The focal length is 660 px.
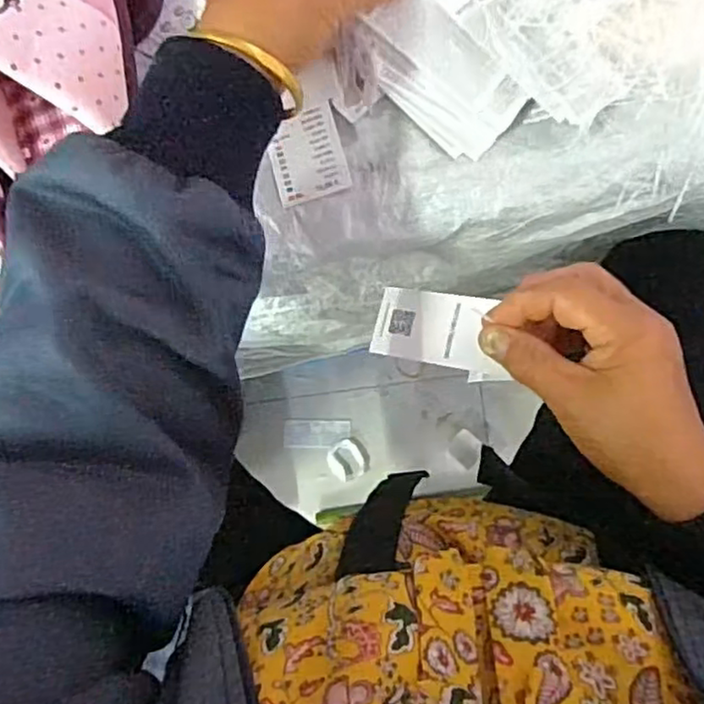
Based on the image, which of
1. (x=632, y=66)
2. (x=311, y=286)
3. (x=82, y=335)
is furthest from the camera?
(x=311, y=286)

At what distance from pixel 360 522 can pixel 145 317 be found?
19.9 centimetres

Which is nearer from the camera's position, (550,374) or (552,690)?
(552,690)

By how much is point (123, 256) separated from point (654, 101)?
28.5 centimetres

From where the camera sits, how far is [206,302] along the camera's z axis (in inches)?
11.46

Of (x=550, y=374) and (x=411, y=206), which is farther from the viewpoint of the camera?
(x=411, y=206)

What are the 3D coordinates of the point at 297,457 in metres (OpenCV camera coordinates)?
(-0.076, 0.146, 0.921)

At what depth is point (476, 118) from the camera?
1.236ft

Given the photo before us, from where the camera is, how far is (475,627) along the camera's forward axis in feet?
0.910

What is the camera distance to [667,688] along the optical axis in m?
0.234

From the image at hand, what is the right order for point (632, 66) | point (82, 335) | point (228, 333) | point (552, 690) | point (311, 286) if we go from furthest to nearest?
1. point (311, 286)
2. point (632, 66)
3. point (228, 333)
4. point (82, 335)
5. point (552, 690)

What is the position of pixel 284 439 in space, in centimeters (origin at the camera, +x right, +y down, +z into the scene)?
(-9.4, 12.2, 92.5)

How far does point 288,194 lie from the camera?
399mm

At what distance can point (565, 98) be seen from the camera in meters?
0.364

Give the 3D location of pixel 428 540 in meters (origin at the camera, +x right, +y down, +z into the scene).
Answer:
(0.042, 0.104, 0.365)

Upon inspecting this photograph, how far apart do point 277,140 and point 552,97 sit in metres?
0.160

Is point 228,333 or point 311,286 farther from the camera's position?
point 311,286

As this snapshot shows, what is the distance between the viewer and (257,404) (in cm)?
92.7

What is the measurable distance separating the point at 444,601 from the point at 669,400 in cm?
14.1

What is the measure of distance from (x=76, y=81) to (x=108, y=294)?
161 mm

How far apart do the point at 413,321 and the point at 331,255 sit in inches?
2.58

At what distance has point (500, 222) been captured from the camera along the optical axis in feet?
1.277

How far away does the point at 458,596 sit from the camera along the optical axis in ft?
0.950
